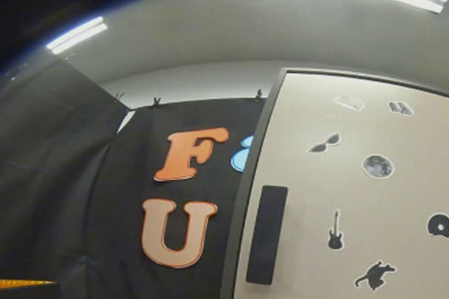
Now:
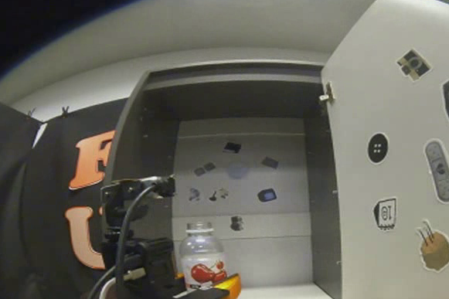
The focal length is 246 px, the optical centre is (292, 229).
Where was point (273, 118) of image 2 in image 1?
hidden
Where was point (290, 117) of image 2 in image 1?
hidden
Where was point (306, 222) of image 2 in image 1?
hidden
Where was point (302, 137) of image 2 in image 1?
hidden
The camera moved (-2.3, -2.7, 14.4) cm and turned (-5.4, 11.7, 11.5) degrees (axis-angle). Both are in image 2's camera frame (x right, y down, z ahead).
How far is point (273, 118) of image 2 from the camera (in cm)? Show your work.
In image 1: hidden, so can't triangulate
Estimated depth ~ 68.3 cm
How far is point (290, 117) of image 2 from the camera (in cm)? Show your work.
In image 1: hidden, so can't triangulate
Estimated depth ~ 68.0 cm
